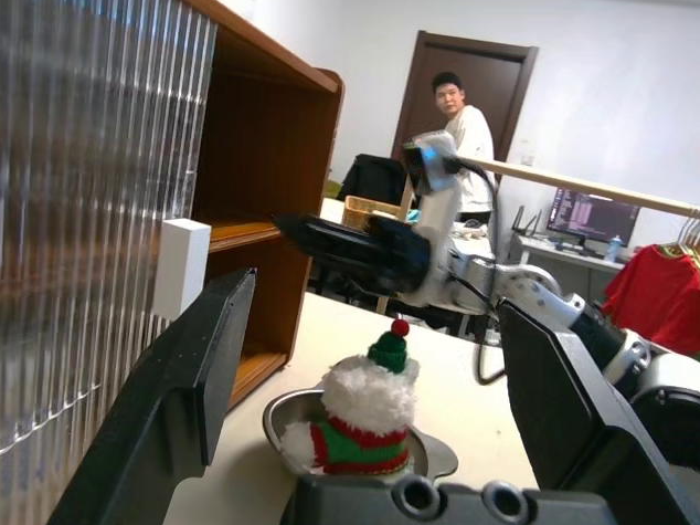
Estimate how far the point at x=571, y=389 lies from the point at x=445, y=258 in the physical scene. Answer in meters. 0.273 meters
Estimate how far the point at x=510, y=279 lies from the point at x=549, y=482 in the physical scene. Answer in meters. 0.300 meters
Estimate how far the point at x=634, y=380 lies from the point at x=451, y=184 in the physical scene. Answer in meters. 0.212 meters
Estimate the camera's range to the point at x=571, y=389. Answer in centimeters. 7.8 centimeters
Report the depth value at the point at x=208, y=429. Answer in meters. 0.075 meters
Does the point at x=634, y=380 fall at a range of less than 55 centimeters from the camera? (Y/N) Y
